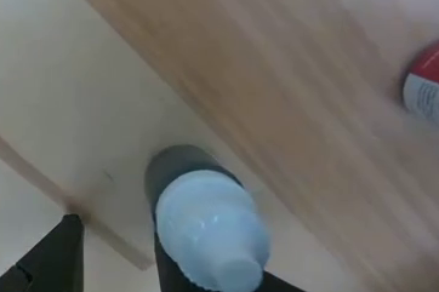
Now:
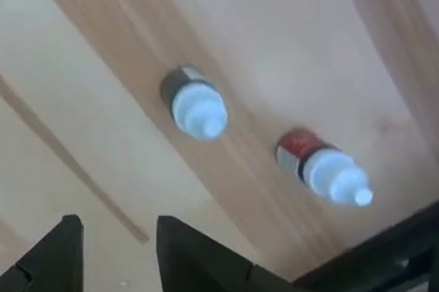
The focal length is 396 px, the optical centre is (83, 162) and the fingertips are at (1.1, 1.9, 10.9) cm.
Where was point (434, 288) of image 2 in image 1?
out of view
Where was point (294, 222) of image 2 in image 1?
[425, 217]
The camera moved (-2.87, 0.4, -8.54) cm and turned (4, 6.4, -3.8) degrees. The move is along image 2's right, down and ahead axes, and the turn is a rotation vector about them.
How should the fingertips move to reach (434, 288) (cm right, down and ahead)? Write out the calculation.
In image 1: out of view, so can't triangulate
Estimated depth: about 18.4 cm
Right of the camera: about 16.5 cm
Down from the camera: about 5.9 cm
From the fingertips = (right, down, depth) - fingertips = (16.5, 5.9, 18.4) - (1.1, 1.9, 10.9) = (15.4, 4.0, 7.5) cm
Would the fingertips close on that exact spot? no
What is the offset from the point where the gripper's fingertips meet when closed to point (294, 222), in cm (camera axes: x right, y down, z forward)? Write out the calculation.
In image 1: (425, 217)
Lens distortion: small
Corrected for the turn = (425, 217) rotated by (-4, -6.4, 3.8) degrees = (353, 259)
Disparity in x = 353 - 294 = 59 px
Pixels from centre = 353 - 83 = 270 px
Depth = (focal length * move right - pixels from centre * move ahead) / disparity = (396 * (-2.87) - 270 * (-8.54)) / 59 = (-1136.52 - (-2305.8)) / 59 = 1169.28 / 59 = 19.8 cm
Right of the camera = (x - centre x) * depth / focal length = (294 - 83) * 19.8 / 396 = 10.6 cm
Down from the camera = (y - centre y) * depth / focal length = (222 - 162) * 19.8 / 396 = 3.0 cm
From the fingertips = (right, down, depth) - fingertips = (10.6, 3.0, 19.8) - (1.1, 1.9, 10.9) = (9.5, 1.1, 8.9) cm
Would the fingertips close on that exact spot? no
